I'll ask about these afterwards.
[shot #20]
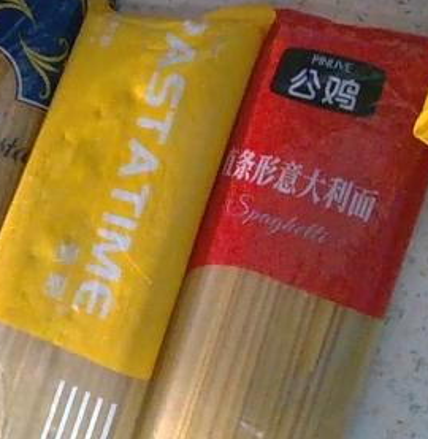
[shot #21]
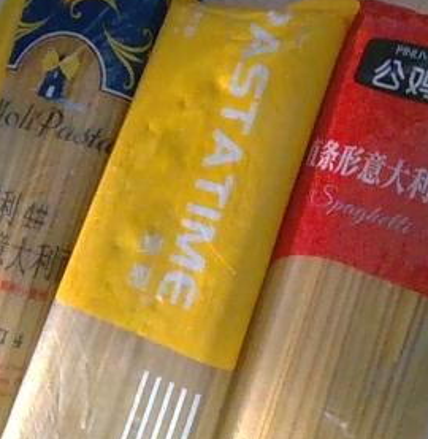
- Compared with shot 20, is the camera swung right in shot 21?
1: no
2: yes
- 1
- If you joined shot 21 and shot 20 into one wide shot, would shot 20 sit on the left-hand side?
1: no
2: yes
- 1
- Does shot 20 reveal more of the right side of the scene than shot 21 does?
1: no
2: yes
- 2
